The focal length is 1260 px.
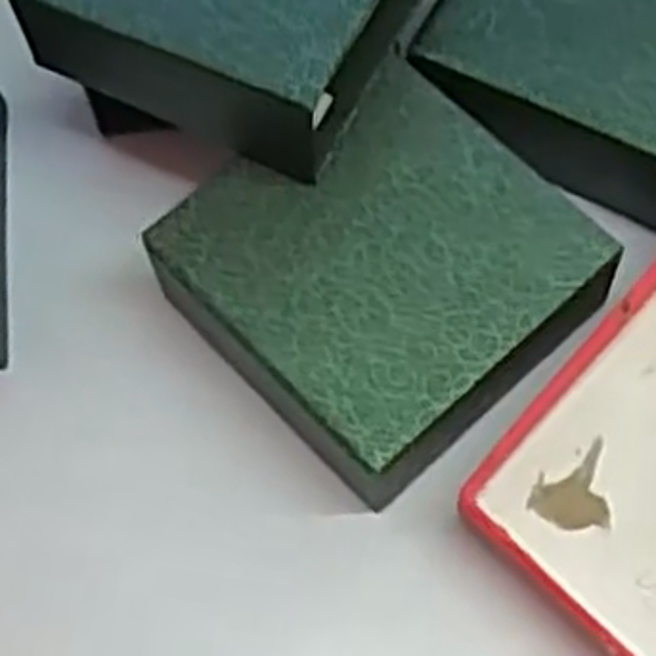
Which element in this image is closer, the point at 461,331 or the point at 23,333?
the point at 461,331

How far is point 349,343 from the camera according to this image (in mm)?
320

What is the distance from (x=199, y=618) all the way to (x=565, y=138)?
0.535 ft

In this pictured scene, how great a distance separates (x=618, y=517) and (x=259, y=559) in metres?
0.096

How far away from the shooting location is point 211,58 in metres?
0.313

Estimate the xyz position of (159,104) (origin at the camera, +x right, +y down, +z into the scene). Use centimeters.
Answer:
(-4.7, -6.3, 35.5)

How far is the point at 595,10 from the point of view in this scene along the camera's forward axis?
1.172 feet

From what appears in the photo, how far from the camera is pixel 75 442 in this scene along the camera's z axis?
1.169 feet

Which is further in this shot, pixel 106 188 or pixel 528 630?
pixel 106 188

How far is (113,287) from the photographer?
0.366m

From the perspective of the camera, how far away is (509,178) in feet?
1.101

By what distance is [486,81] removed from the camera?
1.143 feet

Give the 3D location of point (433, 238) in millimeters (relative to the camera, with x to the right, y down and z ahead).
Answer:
(28, -24, 331)

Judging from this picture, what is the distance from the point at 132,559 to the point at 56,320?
72mm

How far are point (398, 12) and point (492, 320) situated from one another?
3.93 inches

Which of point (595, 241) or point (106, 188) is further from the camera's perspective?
point (106, 188)

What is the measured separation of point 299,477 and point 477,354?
0.062 metres

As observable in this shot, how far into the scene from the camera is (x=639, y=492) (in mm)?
330

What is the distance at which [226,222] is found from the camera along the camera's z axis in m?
0.336

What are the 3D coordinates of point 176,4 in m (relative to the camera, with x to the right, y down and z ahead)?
(-0.039, -0.083, 0.323)

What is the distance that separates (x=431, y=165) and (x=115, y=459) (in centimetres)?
11.9
